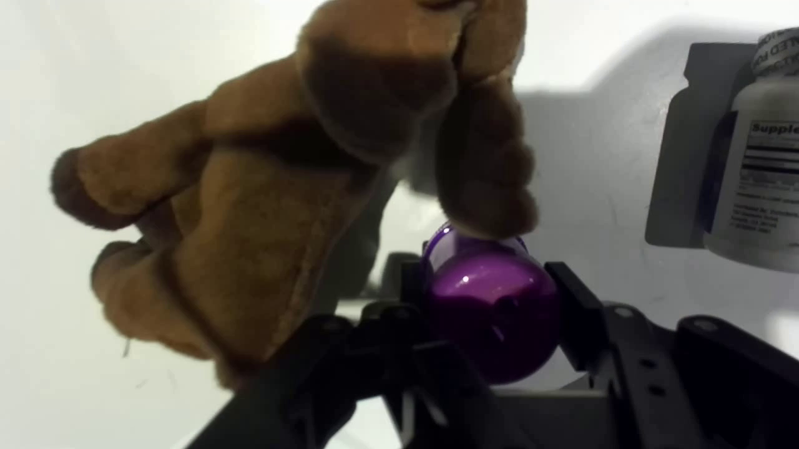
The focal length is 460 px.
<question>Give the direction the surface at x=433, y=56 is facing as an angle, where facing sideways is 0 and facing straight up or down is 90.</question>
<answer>approx. 61 deg</answer>
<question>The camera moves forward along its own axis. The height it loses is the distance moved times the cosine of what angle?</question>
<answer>approx. 13 deg</answer>
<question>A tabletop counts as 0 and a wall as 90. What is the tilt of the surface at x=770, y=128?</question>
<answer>approx. 62 deg</answer>
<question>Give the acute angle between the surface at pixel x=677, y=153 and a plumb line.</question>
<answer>approx. 90 deg</answer>
